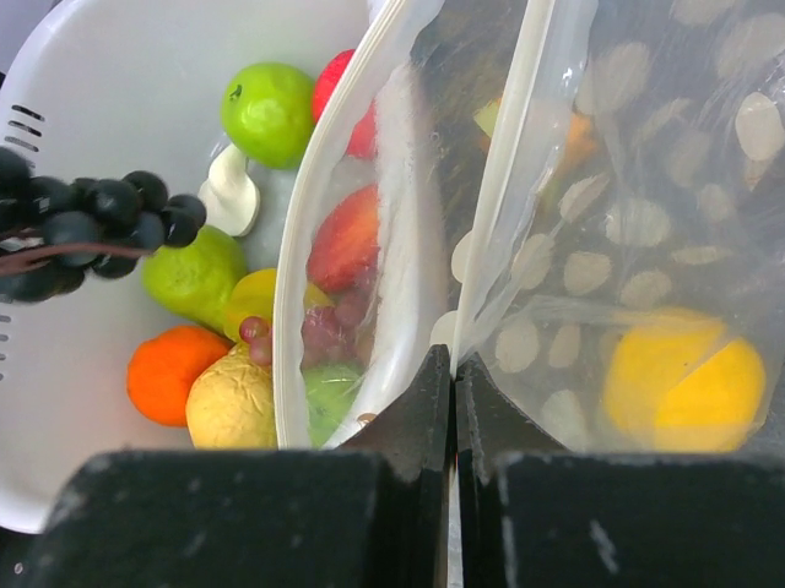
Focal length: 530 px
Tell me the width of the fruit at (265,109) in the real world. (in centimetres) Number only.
6.6
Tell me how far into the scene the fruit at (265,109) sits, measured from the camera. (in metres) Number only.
0.378
